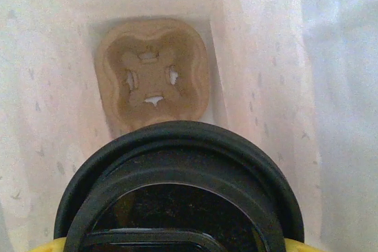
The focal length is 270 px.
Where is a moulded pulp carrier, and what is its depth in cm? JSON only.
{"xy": [151, 69], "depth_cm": 29.9}
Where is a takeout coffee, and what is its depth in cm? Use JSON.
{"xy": [176, 217], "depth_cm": 7.8}
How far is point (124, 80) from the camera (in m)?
0.278
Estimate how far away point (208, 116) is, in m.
0.292
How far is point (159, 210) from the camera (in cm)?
7.8
